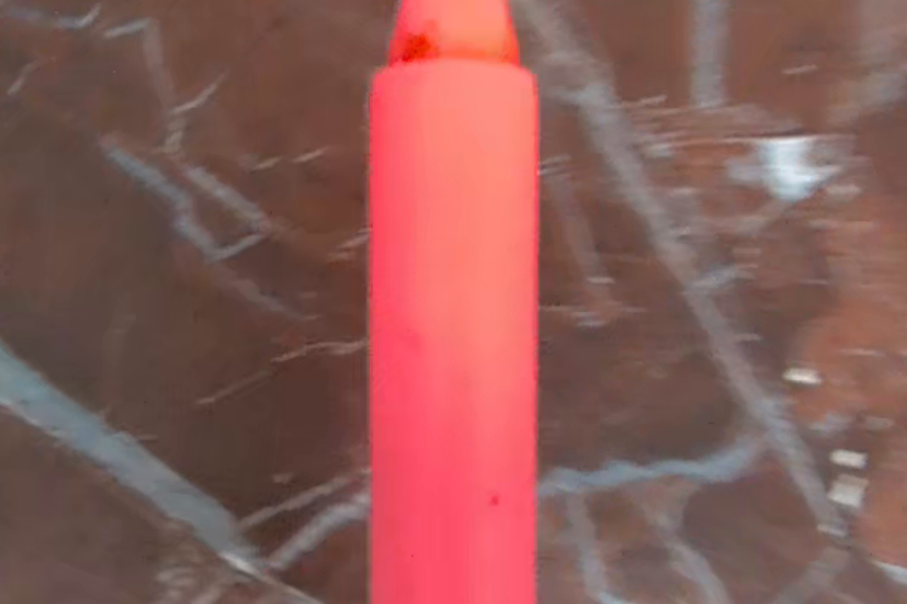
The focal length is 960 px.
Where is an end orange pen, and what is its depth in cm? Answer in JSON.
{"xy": [449, 95], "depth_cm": 7.8}
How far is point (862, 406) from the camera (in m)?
0.16
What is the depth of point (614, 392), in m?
0.15
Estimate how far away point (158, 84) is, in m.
0.14
